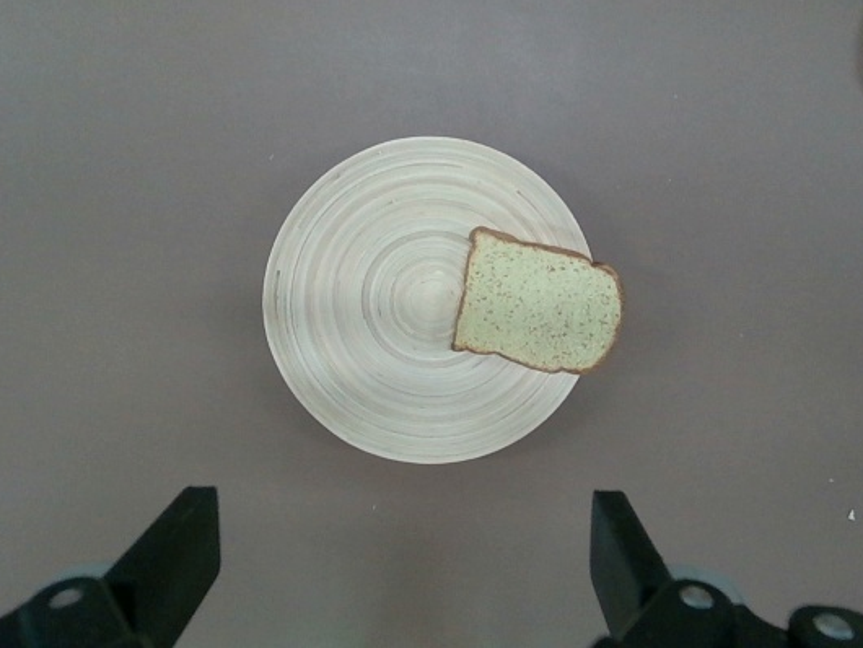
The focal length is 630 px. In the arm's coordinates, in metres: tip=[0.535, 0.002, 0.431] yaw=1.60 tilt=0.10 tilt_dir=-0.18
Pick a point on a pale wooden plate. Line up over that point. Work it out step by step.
Pale wooden plate: at (372, 306)
Where the gripper would land: (446, 248)
Gap right in the image ≈ -0.071 m
Gap up in the image ≈ -0.053 m
Image right, in the arm's axes = (cos(yaw), sin(yaw)) = (cos(1.60), sin(1.60)) = (-0.029, 1.000)
Image up, in the arm's axes = (-sin(yaw), cos(yaw)) = (-1.000, -0.029)
Move = gap right * image right + gap up * image up = -0.071 * (-0.029, 1.000) + (-0.053) * (-1.000, -0.029) = (0.055, -0.069) m
New position = tip + move = (0.535, 0.002) + (0.055, -0.069) = (0.590, -0.067) m
Distance to move = sqrt(0.055^2 + (-0.069)^2) = 0.088 m
Already lined up (within 0.02 m)? 0.088 >= 0.02, so no
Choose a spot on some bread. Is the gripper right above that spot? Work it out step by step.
Bread: at (536, 302)
Where the gripper would land: (446, 248)
Gap right in the image ≈ 0.079 m
Gap up in the image ≈ -0.043 m
Image right, in the arm's axes = (cos(yaw), sin(yaw)) = (cos(1.60), sin(1.60)) = (-0.029, 1.000)
Image up, in the arm's axes = (-sin(yaw), cos(yaw)) = (-1.000, -0.029)
Move = gap right * image right + gap up * image up = 0.079 * (-0.029, 1.000) + (-0.043) * (-1.000, -0.029) = (0.041, 0.080) m
New position = tip + move = (0.535, 0.002) + (0.041, 0.080) = (0.576, 0.082) m
Distance to move = sqrt(0.041^2 + 0.080^2) = 0.090 m
Lined up (within 0.02 m)? 0.090 >= 0.02, so no
